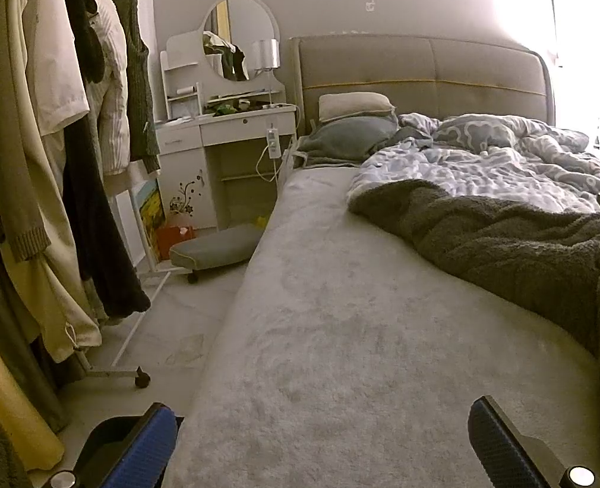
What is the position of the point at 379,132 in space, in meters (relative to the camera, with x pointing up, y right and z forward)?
(0.448, 0.307, 1.378)

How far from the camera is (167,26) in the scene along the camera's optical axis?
1.797 m

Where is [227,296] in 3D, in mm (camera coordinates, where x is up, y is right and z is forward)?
(-201, -285, 1407)

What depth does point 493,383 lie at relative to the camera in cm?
30.0

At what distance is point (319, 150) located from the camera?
1.395 meters

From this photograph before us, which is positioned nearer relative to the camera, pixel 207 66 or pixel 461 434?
pixel 461 434

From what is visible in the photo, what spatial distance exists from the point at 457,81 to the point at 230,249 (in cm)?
146.3

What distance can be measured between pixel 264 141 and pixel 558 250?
1.689m

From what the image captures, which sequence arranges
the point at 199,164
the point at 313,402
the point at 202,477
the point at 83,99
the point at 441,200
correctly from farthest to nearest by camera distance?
the point at 199,164
the point at 83,99
the point at 441,200
the point at 313,402
the point at 202,477

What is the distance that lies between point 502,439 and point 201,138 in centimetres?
187.2

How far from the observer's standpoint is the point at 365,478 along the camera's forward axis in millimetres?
229

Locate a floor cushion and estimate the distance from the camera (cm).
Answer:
[215,253], 157.1 cm

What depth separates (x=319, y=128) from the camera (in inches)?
62.34

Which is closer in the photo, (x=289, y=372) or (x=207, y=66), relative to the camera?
(x=289, y=372)

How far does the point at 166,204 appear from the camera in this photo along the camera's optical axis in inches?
74.51

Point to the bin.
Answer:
[111, 440]

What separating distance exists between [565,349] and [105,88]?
1292 mm

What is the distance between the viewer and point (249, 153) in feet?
6.339

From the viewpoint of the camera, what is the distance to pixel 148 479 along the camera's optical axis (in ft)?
0.268
